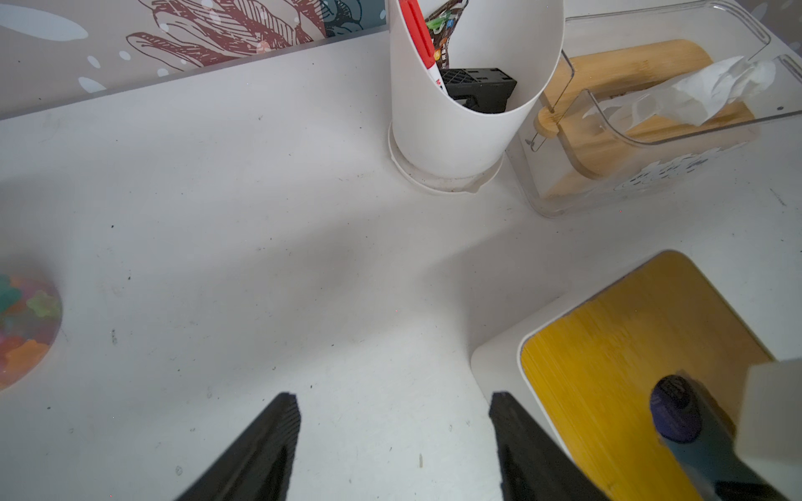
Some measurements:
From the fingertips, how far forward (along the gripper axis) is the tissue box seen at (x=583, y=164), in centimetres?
About 15.6 centimetres
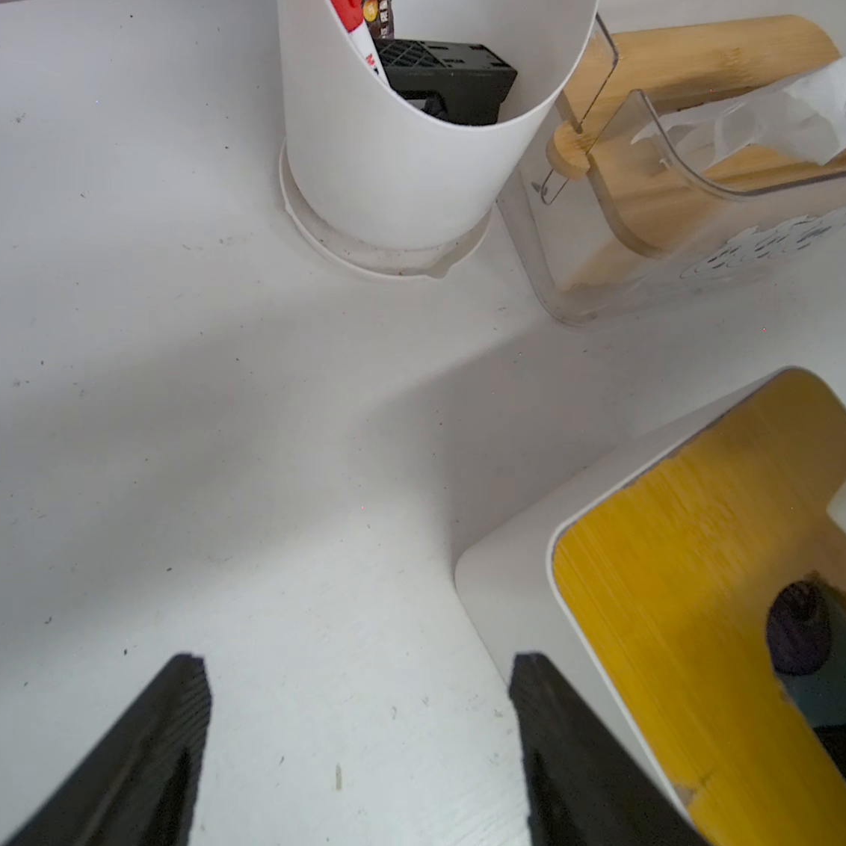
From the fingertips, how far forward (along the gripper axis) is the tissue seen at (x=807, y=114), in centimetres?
About 13.0 centimetres
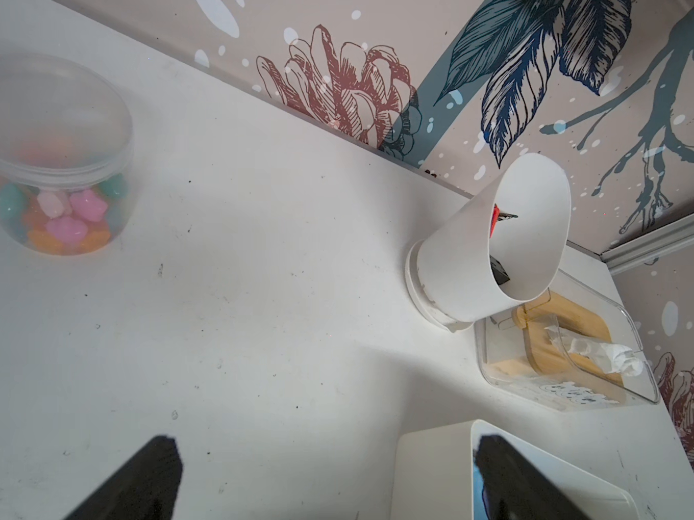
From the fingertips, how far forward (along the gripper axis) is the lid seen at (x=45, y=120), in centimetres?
About 15.2 centimetres
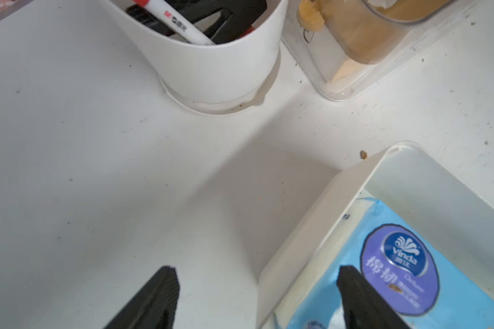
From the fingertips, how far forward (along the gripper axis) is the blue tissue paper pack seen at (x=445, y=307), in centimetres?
About 1.6 centimetres
